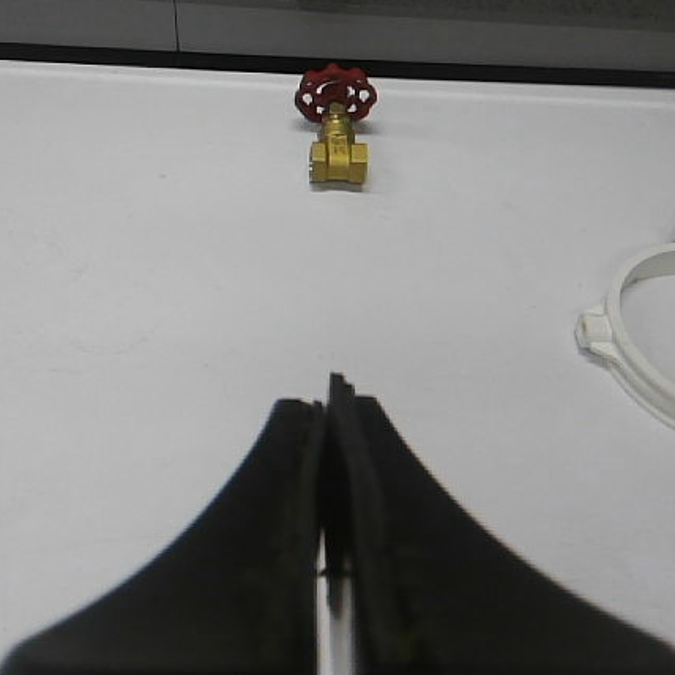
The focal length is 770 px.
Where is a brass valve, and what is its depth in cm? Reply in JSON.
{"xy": [338, 96], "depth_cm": 49.1}
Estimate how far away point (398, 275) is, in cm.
43.0
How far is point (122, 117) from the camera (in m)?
0.51
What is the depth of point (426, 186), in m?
0.48
